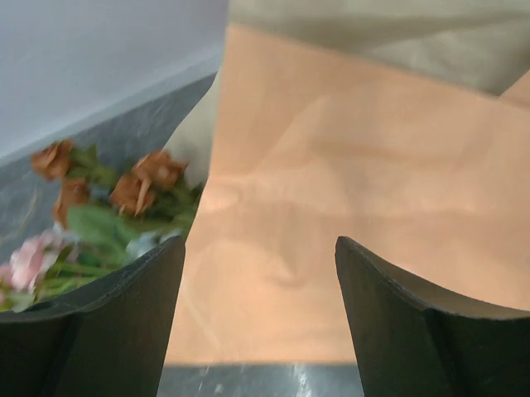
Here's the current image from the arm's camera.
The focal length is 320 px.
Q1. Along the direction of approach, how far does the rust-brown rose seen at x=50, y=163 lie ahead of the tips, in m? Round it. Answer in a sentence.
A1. The gripper's remaining advance to be level with the rust-brown rose seen at x=50, y=163 is 0.17 m.

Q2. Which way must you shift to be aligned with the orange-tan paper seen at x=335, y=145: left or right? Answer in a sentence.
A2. In the photo, the orange-tan paper seen at x=335, y=145 is found to the right of the gripper.

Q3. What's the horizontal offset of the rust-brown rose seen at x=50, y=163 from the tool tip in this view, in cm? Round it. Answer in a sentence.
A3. The left-right offset of the rust-brown rose seen at x=50, y=163 with respect to the end effector is 22 cm to the left.

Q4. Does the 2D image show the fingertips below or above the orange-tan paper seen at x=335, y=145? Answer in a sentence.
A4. The fingertips appear below the orange-tan paper seen at x=335, y=145 in the 2D image.

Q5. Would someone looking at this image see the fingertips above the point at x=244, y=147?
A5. No.

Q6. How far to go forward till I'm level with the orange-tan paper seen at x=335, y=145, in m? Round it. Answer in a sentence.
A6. The along-axis distance from the fingertips to the orange-tan paper seen at x=335, y=145 works out to 0.13 m.

